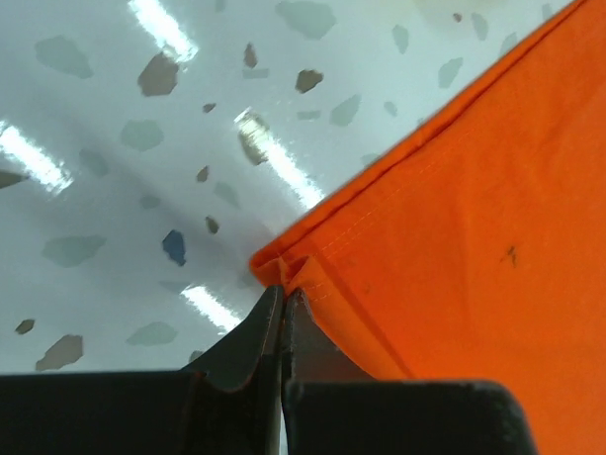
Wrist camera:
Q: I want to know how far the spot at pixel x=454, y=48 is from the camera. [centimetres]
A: Approximately 18 cm.
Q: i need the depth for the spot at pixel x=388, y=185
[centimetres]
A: Approximately 19 cm.
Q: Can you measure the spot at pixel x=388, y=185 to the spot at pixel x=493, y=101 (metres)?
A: approx 0.07 m
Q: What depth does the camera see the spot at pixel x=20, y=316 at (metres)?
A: 0.15 m from the camera.
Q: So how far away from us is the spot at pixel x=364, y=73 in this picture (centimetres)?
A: Approximately 17 cm.
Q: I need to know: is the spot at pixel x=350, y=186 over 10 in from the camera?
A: No.
